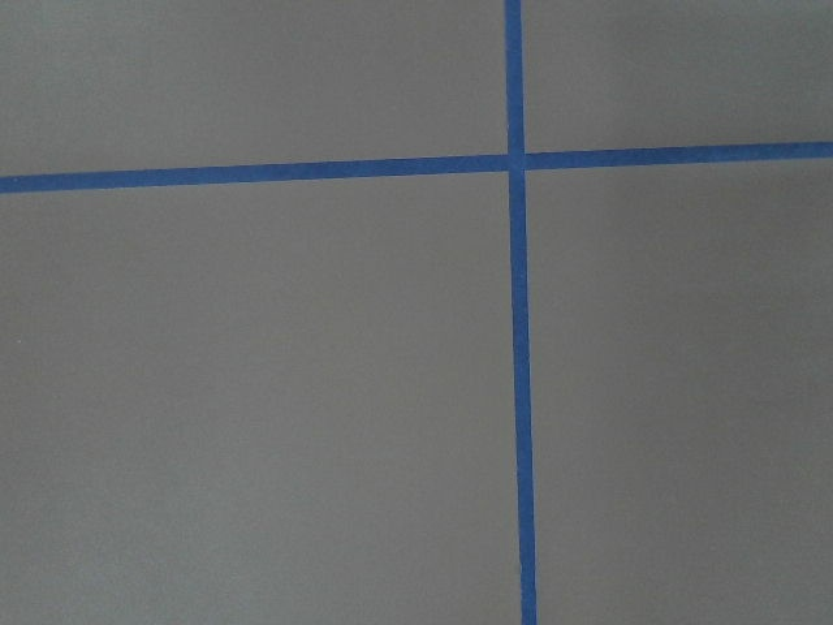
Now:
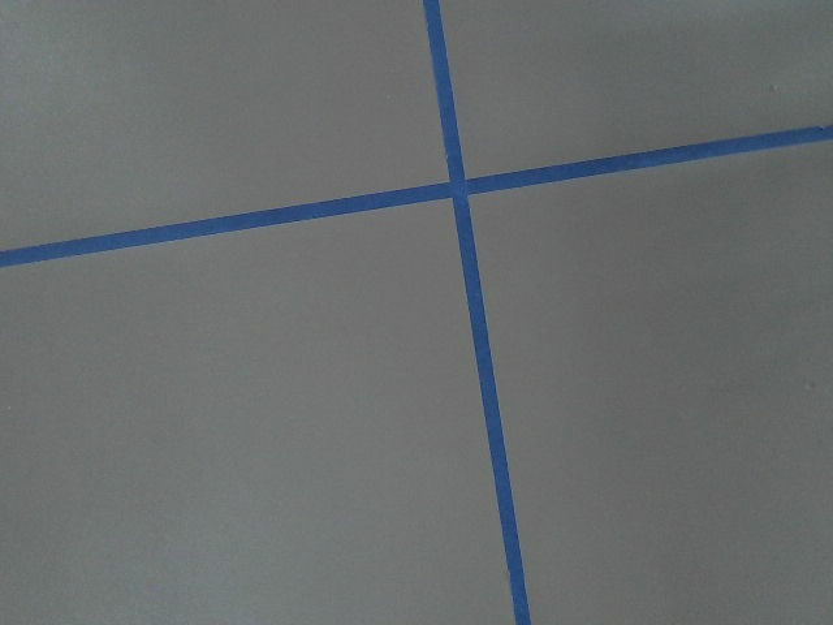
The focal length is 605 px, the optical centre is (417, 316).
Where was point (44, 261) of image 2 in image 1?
[71, 190]
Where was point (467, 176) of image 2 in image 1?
[527, 150]
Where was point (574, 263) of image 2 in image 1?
[628, 255]
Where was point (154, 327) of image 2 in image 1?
[180, 273]
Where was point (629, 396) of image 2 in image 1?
[667, 399]
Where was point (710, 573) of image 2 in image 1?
[725, 588]
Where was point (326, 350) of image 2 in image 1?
[357, 317]
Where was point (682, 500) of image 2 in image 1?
[707, 512]
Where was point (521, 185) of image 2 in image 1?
[582, 166]
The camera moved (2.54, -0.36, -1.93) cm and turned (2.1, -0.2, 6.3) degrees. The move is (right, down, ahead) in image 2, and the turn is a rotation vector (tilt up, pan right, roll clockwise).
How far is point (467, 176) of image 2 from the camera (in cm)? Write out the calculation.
In image 1: (527, 150)
Lens distortion: small
Corrected for the turn = (527, 150) rotated by (-2.1, 0.2, -6.3) degrees = (511, 162)
Parallax in x = 511 - 467 = 44 px
Pixels from centre = 511 - 417 = 94 px
Depth = (focal length * move right - pixels from centre * move ahead) / parallax = (605 * 2.54 - 94 * (-1.93)) / 44 = (1536.7 - (-181.42)) / 44 = 1718.12 / 44 = 39.0 cm
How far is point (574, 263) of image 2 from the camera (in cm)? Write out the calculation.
In image 1: (628, 255)
Lens distortion: small
Corrected for the turn = (628, 255) rotated by (-2.1, 0.2, -6.3) degrees = (623, 254)
Parallax in x = 623 - 574 = 49 px
Pixels from centre = 623 - 417 = 206 px
Depth = (focal length * move right - pixels from centre * move ahead) / parallax = (605 * 2.54 - 206 * (-1.93)) / 49 = (1536.7 - (-397.58)) / 49 = 1934.28 / 49 = 39.5 cm
